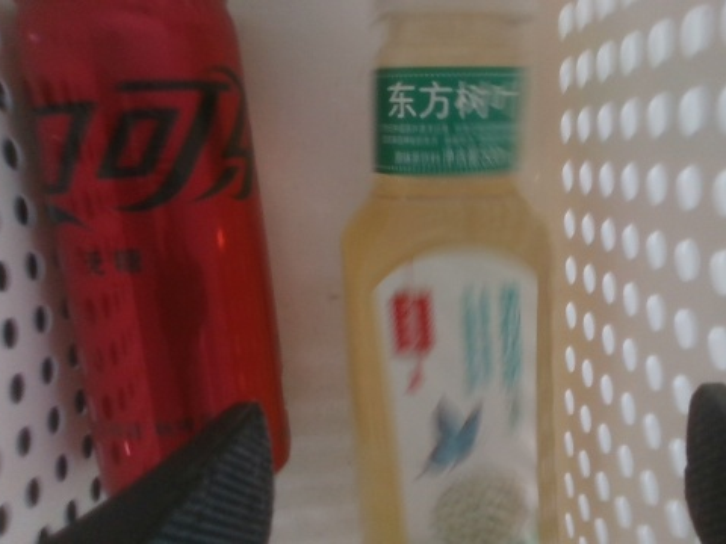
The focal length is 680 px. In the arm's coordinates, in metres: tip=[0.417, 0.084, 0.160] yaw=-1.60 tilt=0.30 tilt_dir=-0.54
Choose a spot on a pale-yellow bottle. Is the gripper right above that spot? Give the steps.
Pale-yellow bottle: at (449, 302)
Spot straight below the gripper: (444, 372)
Offset right in the image ≈ 0.002 m
Offset up in the image ≈ 0.018 m
Image right, in the arm's axes = (cos(yaw), sin(yaw)) = (cos(-1.60), sin(-1.60)) = (-0.029, -1.000)
Image up, in the arm's axes = (-sin(yaw), cos(yaw)) = (1.000, -0.029)
Move = offset right · image right + offset up · image up = 0.002 · (-0.029, -1.000) + 0.018 · (1.000, -0.029) = (0.018, -0.003) m
Goal = tip + move = (0.417, 0.084) + (0.018, -0.003) = (0.435, 0.081) m
Length of the move = √(0.018² + (-0.003)²) = 0.018 m
Lined up (within 0.02 m)? 0.018 < 0.02, so yes
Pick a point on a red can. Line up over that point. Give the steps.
Red can: at (144, 227)
Spot straight below the gripper: (444, 372)
Offset right in the image ≈ -0.071 m
Offset up in the image ≈ 0.040 m
Image right, in the arm's axes = (cos(yaw), sin(yaw)) = (cos(-1.60), sin(-1.60)) = (-0.029, -1.000)
Image up, in the arm's axes = (-sin(yaw), cos(yaw)) = (1.000, -0.029)
Move = offset right · image right + offset up · image up = -0.071 · (-0.029, -1.000) + 0.040 · (1.000, -0.029) = (0.042, 0.070) m
Goal = tip + move = (0.417, 0.084) + (0.042, 0.070) = (0.459, 0.154) m
Length of the move = √(0.042² + 0.070²) = 0.082 m
Lined up before moving (within 0.02 m)? 0.082 ≥ 0.02, so no
